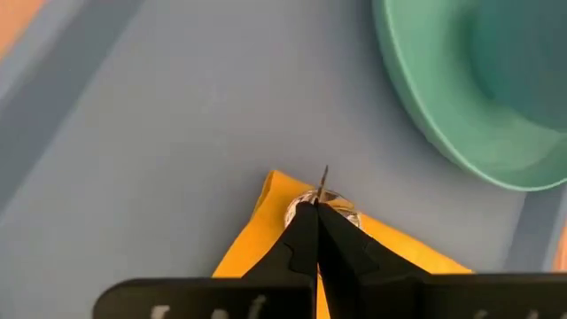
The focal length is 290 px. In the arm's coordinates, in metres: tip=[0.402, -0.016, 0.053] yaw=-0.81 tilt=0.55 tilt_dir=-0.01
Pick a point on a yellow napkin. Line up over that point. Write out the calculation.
Yellow napkin: pixel (282, 189)
Where the gripper would land: (271, 201)
Error right in the image ≈ 0.007 m
Error up in the image ≈ 0.006 m
Image right, in the arm's axes = (cos(yaw), sin(yaw)) = (cos(-0.81), sin(-0.81)) = (0.689, -0.724)
Image up, in the arm's axes = (-sin(yaw), cos(yaw)) = (0.724, 0.689)
Move = error right · image right + error up · image up = 0.007 · (0.689, -0.724) + 0.006 · (0.724, 0.689) = (0.009, -0.001) m
Target = tip + move = (0.402, -0.016) + (0.009, -0.001) = (0.411, -0.017) m
Distance to move = √(0.009² + (-0.001)²) = 0.009 m
Already lined up (within 0.02 m)? 0.009 < 0.02, so yes
